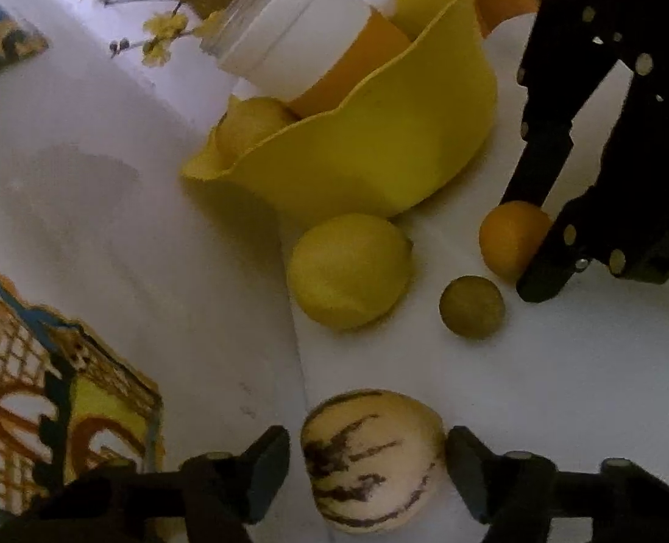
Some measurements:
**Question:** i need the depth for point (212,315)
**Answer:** 0.201 meters

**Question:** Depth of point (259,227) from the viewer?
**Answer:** 0.319 meters

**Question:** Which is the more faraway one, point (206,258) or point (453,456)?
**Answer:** point (206,258)

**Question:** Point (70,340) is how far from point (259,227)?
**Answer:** 0.205 meters

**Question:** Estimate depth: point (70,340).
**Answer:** 0.123 meters

